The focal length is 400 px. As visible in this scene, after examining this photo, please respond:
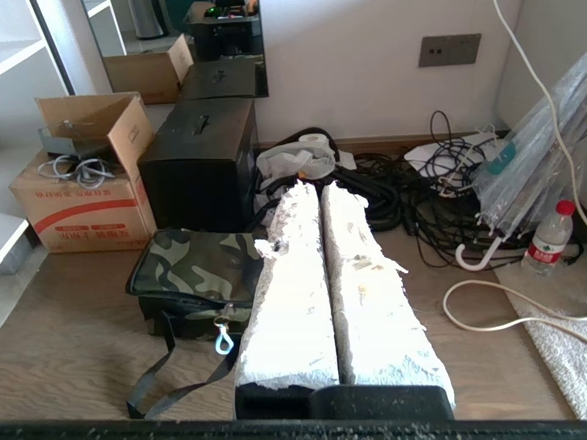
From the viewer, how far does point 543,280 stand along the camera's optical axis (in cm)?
94.0

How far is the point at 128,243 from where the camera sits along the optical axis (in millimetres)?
1079

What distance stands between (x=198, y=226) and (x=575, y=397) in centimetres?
92.9

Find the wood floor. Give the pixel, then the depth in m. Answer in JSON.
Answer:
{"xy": [45, 342], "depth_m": 0.873}

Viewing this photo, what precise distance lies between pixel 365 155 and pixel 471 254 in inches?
21.56

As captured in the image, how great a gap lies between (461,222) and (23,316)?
1161 mm

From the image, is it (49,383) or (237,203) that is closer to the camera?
(49,383)

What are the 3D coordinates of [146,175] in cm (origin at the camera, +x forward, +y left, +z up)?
(99.9, 37.6, 11.3)

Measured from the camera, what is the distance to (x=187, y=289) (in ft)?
2.496

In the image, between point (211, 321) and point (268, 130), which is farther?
point (268, 130)

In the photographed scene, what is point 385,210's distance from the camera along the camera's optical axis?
1.137m

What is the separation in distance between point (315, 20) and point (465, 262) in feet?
2.587

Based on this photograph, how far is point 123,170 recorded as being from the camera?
97.6 cm

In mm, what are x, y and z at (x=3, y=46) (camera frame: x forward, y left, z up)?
(1075, 808, 486)

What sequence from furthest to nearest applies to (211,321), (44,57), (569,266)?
(44,57)
(569,266)
(211,321)

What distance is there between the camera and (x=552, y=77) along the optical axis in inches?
40.58

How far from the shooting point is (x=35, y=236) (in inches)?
44.09

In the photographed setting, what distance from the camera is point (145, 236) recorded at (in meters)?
1.065
